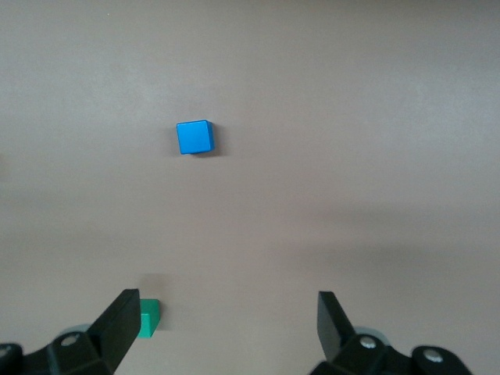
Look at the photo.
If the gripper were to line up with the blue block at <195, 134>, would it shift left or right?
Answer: Easy: left.
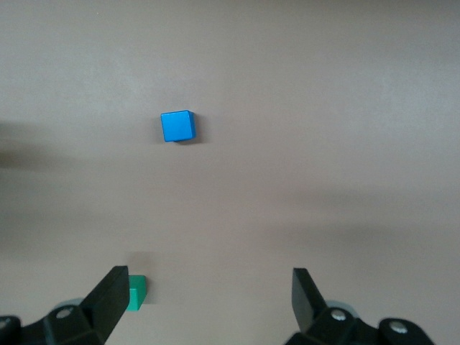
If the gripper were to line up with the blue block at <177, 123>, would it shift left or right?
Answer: Easy: left.
